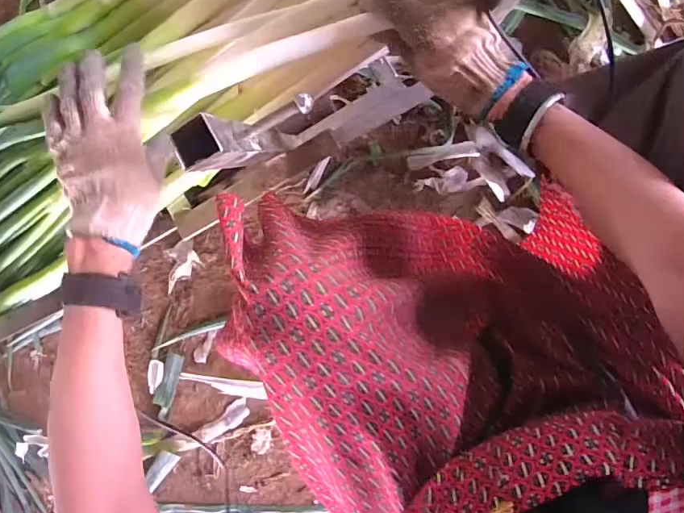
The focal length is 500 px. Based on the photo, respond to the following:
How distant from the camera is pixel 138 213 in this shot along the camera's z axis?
36.7 cm

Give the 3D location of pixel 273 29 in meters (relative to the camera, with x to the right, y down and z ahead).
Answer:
(-0.056, -0.200, 0.405)

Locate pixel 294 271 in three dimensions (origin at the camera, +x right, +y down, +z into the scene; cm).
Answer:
(-3.3, 1.0, 34.9)

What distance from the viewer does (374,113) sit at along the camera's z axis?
1.567 ft

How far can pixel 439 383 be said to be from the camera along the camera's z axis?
370mm

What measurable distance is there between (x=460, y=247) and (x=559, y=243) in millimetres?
128

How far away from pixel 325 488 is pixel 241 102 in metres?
0.378

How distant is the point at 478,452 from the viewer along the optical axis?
0.989 ft

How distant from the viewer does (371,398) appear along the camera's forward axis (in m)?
0.355

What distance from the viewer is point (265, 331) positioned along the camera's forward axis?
34.0 cm

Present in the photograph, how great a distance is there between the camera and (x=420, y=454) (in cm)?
37.1

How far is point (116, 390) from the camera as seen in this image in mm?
326

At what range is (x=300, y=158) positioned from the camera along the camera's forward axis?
48.4cm

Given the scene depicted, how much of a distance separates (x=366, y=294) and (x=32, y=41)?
1.482 ft

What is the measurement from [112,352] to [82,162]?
0.510 ft

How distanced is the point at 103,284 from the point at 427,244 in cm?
36.5

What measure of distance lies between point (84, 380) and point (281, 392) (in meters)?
0.141

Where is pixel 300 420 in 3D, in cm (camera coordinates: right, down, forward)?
(-2.6, 12.5, 36.4)
